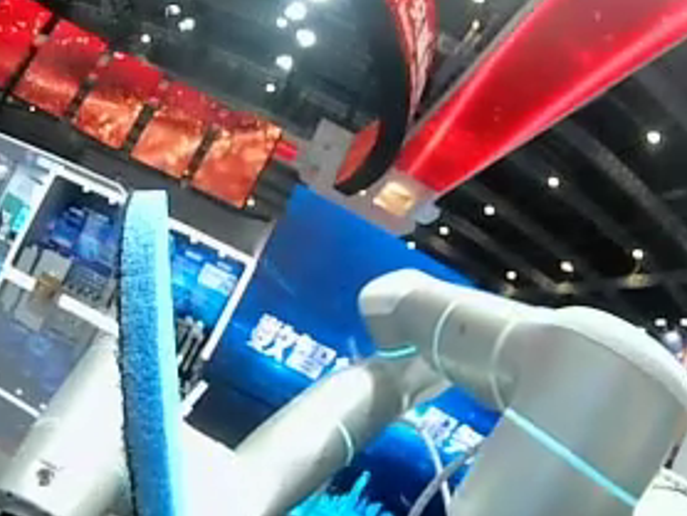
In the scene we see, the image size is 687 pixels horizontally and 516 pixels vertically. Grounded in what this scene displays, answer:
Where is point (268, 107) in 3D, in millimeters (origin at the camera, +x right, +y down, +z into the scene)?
(-947, -2120, 7083)

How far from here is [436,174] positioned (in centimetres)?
643.0

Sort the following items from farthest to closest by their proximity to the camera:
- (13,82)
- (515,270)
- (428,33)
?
(515,270)
(13,82)
(428,33)

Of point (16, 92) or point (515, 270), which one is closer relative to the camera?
point (16, 92)

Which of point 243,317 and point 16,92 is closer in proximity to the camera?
point 243,317

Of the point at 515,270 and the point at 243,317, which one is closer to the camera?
the point at 243,317

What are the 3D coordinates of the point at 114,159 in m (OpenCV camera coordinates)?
(-2.838, -1.367, 6.227)

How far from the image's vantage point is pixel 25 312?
4680 mm

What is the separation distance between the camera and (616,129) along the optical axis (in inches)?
195.68

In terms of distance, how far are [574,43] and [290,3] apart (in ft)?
9.810

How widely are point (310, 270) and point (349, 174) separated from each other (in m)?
4.650

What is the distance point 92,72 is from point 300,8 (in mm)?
2972

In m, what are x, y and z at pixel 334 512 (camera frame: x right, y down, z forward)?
(0.001, 1.158, 2.224)

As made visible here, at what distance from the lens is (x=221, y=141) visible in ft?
21.946

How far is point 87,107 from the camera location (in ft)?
20.168

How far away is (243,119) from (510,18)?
3729 millimetres

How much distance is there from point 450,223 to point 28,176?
19.290ft

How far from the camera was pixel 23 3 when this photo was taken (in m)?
5.740

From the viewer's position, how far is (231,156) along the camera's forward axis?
6.707m

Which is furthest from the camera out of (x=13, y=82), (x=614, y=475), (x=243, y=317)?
(x=13, y=82)

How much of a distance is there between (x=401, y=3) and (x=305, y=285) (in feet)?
10.888

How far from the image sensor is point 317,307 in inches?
88.61

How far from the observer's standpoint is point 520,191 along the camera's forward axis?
22.224 ft
